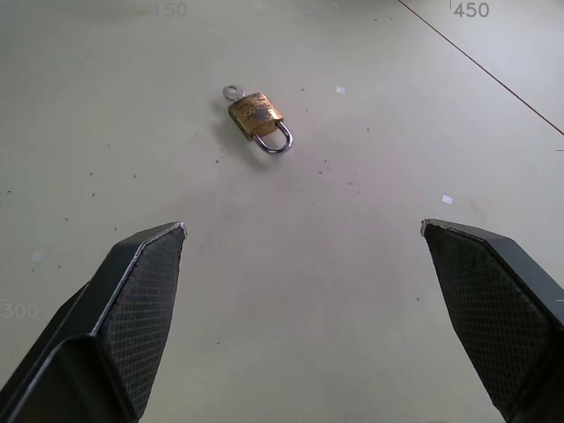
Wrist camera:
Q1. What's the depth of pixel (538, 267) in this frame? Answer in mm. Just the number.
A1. 67

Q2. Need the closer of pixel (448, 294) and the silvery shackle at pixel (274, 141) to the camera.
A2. pixel (448, 294)

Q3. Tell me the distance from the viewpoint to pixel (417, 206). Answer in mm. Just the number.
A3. 184

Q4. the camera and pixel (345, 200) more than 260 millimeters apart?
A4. No.

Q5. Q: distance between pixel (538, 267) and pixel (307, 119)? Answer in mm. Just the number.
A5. 161

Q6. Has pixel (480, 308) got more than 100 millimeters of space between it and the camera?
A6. No.

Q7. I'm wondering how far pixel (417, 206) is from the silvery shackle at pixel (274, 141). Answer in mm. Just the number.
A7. 86

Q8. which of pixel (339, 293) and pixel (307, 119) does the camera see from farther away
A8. pixel (307, 119)

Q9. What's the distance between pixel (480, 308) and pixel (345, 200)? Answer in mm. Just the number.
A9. 114

